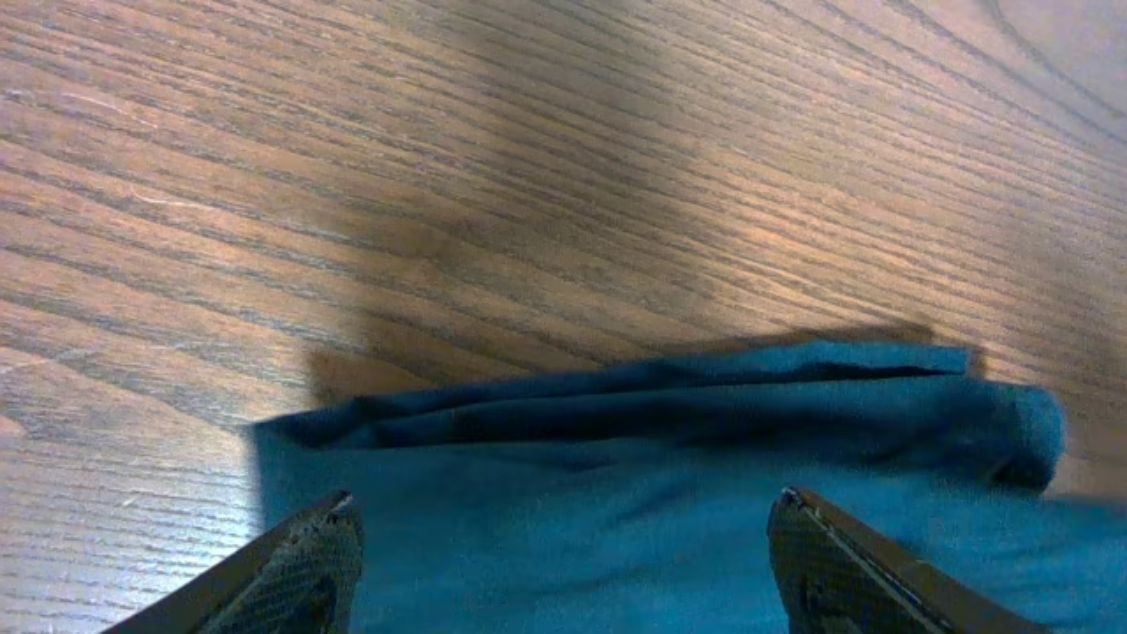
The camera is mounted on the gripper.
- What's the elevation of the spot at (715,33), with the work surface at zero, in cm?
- Approximately 0.0cm
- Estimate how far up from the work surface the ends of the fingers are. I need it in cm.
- Approximately 8.5cm
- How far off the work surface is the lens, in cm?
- Approximately 18.0cm
